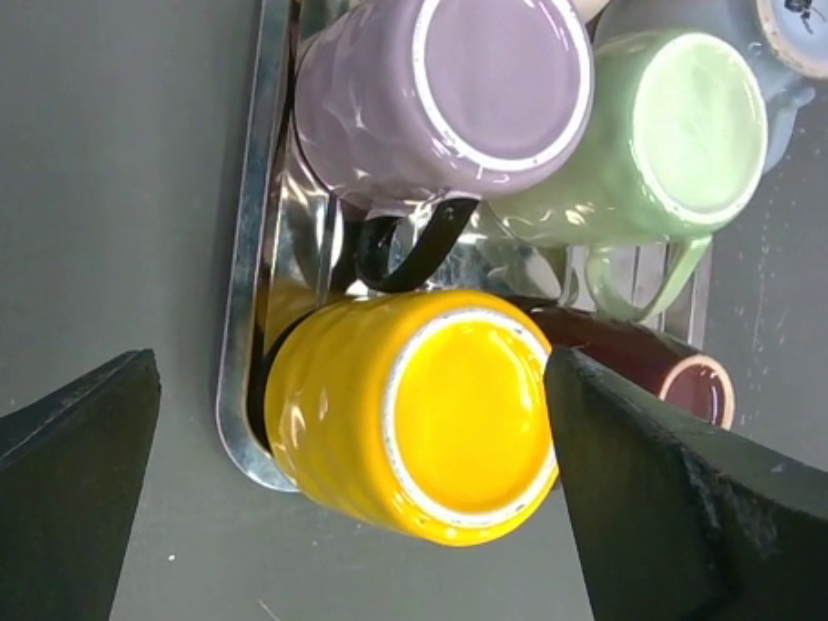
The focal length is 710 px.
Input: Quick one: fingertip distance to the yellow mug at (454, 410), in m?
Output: The distance separating the yellow mug at (454, 410) from the fingertips is 0.088 m.
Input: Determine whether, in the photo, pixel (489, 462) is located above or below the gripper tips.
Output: Pixel (489, 462) appears below the gripper tips in the photo.
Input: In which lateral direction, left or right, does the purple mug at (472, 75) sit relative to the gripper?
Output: In the photo, the purple mug at (472, 75) is found to the right of the gripper.
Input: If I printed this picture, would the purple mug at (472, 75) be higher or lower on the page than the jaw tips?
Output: In the picture, the purple mug at (472, 75) appears higher than the jaw tips.
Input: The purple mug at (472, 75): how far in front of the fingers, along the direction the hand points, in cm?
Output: For the fingertips to be even with the purple mug at (472, 75), the arm must advance 11.7 cm.
